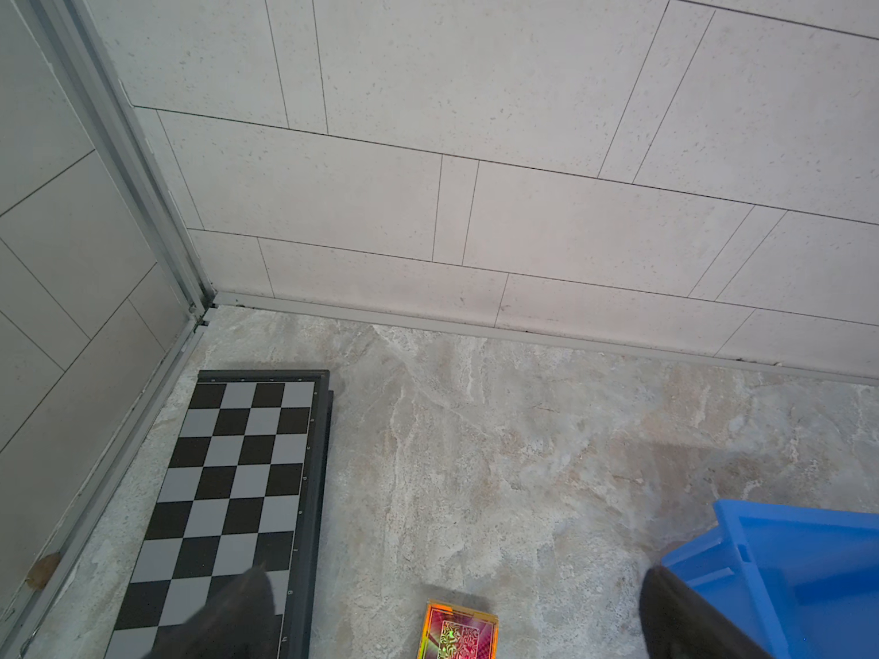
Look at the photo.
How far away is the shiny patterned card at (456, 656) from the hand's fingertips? About 0.252 m straight-line.
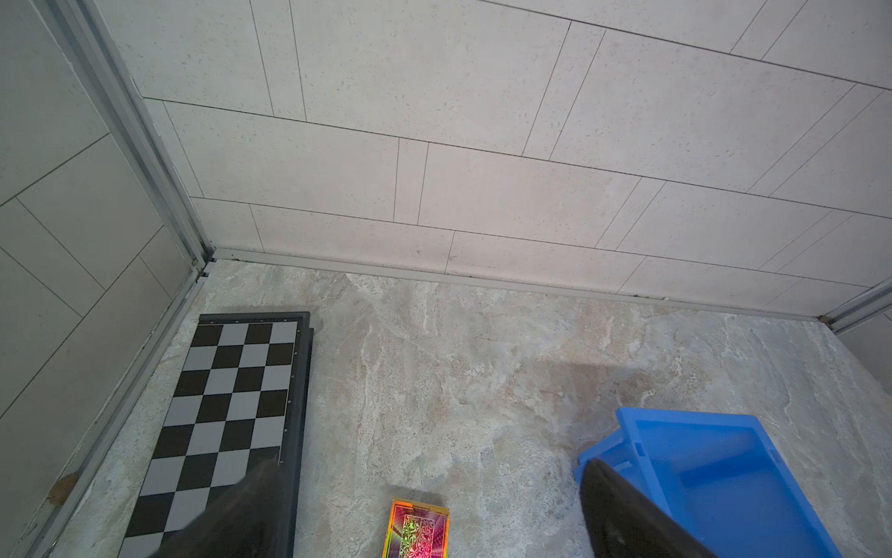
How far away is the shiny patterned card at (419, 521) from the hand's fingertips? About 0.255 m straight-line.
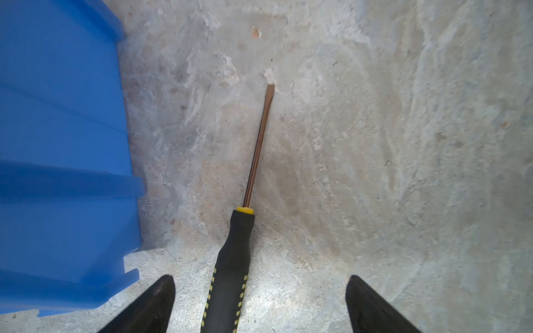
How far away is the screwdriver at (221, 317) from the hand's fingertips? About 0.055 m straight-line.
